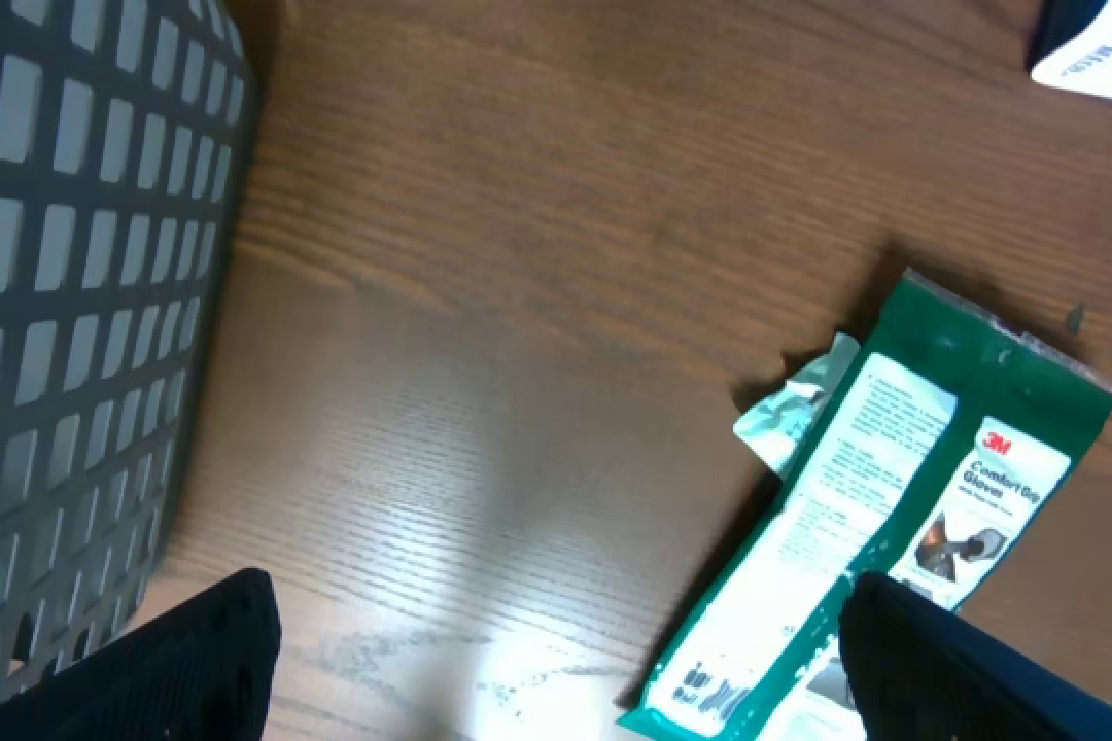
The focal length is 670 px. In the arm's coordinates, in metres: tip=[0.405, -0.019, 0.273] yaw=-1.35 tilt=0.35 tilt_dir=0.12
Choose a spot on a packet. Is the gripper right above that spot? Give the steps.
Packet: pixel (950, 439)
Where the gripper would land: (533, 376)
Offset right in the image ≈ 0.212 m
Offset up in the image ≈ -0.026 m
Image right, in the arm's axes = (cos(yaw), sin(yaw)) = (cos(-1.35), sin(-1.35)) = (0.219, -0.976)
Image up, in the arm's axes = (-sin(yaw), cos(yaw)) = (0.976, 0.219)
Move = offset right × image right + offset up × image up = 0.212 × (0.219, -0.976) + (-0.026) × (0.976, 0.219) = (0.021, -0.213) m
New position = tip + move = (0.405, -0.019) + (0.021, -0.213) = (0.426, -0.232) m
Distance to move = √(0.021² + (-0.213)²) = 0.214 m
Lined up (within 0.02 m)? 0.214 ≥ 0.02, so no
